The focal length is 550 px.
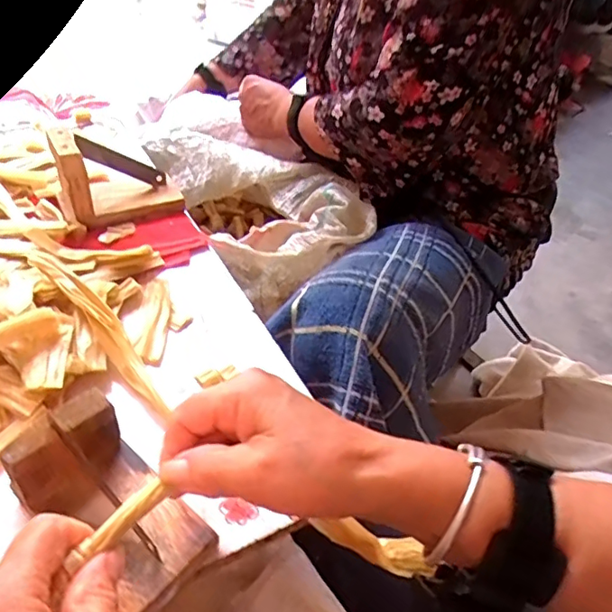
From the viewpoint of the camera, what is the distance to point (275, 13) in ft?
2.875

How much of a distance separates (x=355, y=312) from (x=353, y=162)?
0.236 metres

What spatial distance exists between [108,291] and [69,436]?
0.157 m

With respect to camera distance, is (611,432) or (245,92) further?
(245,92)

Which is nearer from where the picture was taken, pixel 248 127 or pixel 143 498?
pixel 143 498

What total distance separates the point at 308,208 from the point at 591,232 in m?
1.020

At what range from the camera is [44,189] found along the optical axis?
538mm

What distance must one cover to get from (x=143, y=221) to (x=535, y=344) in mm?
756

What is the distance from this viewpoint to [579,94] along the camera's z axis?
201.9 cm

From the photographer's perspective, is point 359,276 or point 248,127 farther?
point 248,127

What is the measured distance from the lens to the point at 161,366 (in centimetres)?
41.3

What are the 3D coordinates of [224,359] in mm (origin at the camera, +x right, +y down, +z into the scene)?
(-63, 41, 423)

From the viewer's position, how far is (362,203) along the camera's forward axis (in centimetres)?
61.9

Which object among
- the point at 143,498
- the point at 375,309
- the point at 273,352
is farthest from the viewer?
the point at 375,309

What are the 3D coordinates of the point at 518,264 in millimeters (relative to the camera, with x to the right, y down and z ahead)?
(276, -55, 717)

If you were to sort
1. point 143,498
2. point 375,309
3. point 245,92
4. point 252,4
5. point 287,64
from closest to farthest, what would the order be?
point 143,498 < point 375,309 < point 245,92 < point 287,64 < point 252,4

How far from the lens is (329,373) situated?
0.478 metres

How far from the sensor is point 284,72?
0.900 m

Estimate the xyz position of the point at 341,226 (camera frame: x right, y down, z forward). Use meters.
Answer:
(0.038, -0.085, 0.587)

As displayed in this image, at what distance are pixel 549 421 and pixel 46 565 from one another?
644mm

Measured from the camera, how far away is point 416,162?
591 millimetres

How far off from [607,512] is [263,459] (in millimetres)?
168

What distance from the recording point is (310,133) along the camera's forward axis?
65.4 cm
